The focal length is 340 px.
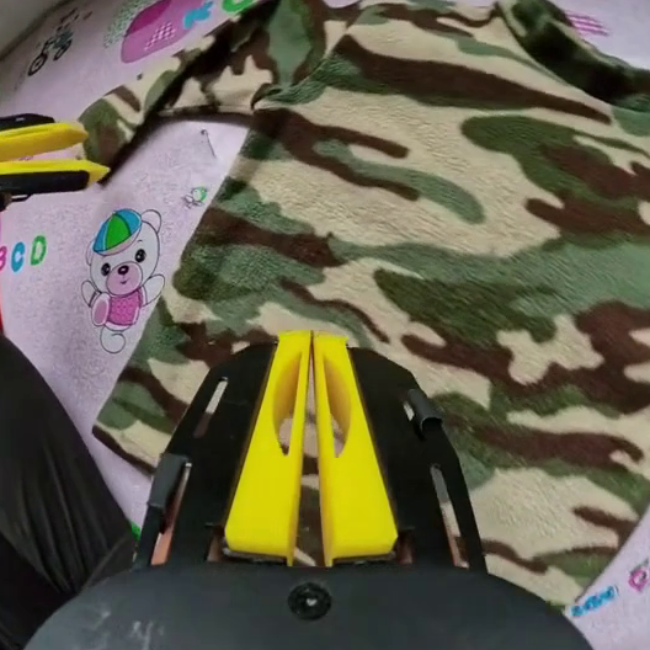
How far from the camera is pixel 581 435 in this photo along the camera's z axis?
237 mm

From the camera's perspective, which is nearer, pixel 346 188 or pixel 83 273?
pixel 346 188

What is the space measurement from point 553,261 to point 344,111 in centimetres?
22.8

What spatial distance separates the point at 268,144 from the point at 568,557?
1.594ft

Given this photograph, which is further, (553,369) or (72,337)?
(72,337)

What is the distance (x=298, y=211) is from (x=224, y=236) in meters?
0.076

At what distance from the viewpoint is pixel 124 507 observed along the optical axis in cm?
36.2

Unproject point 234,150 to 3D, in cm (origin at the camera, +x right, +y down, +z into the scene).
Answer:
(-9.5, -18.7, 33.4)

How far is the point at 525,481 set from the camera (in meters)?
0.250

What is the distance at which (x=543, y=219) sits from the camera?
0.251m

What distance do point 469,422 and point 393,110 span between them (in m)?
0.283

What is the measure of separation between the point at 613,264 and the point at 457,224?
0.145 m

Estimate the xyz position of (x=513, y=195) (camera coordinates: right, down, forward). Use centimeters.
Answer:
(16.1, -11.0, 25.7)

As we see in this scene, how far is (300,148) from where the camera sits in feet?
0.987

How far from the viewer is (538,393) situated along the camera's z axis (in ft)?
0.827

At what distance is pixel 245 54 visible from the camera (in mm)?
323

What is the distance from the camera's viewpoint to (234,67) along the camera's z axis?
32.3 cm

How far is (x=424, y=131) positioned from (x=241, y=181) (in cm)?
17.8

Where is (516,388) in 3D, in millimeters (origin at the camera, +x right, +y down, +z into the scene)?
(159, 51, 257)

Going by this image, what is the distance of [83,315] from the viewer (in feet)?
1.254

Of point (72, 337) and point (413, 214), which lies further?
point (72, 337)
